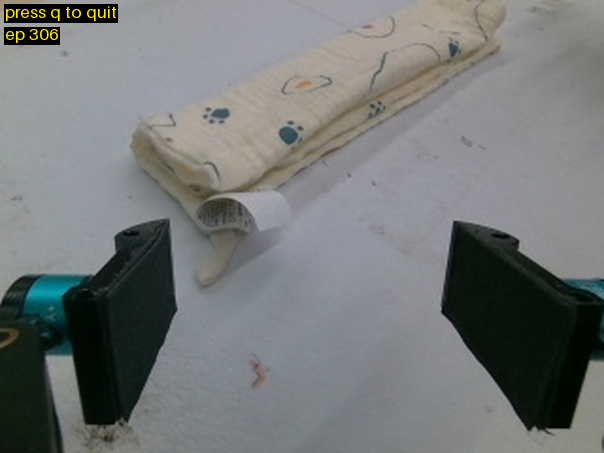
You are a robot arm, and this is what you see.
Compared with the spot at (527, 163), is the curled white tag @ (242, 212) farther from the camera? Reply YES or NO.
NO

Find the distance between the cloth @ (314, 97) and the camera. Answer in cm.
22.7 cm

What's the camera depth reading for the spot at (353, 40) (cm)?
28.3 cm

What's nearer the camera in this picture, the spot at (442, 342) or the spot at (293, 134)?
the spot at (442, 342)

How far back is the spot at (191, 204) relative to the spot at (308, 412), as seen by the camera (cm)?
4.3 cm

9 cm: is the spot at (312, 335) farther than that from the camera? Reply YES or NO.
YES

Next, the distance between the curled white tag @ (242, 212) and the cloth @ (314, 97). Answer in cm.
8.4 cm

